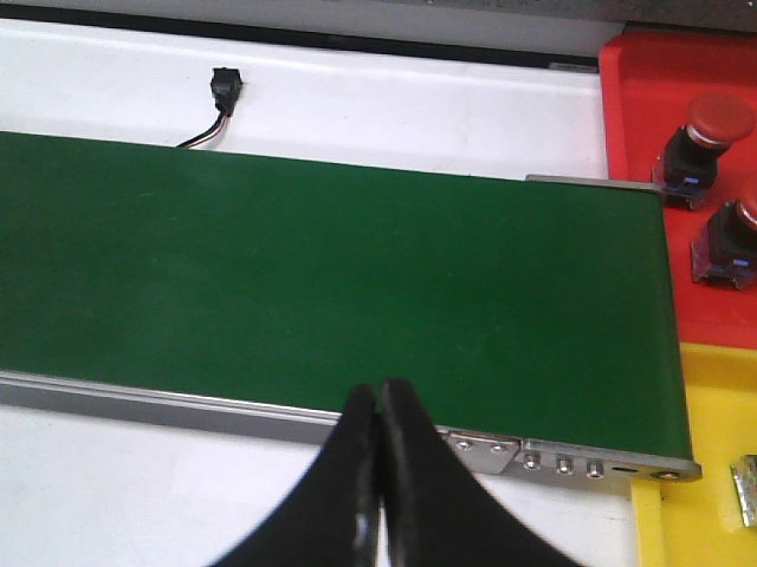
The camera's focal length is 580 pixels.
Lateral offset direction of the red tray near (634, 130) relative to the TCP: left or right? right
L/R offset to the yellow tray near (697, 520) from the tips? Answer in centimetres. 16.7 cm to the right
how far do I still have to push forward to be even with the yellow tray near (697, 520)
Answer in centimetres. 14.0 cm
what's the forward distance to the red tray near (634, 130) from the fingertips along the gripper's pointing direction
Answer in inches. 13.6 in
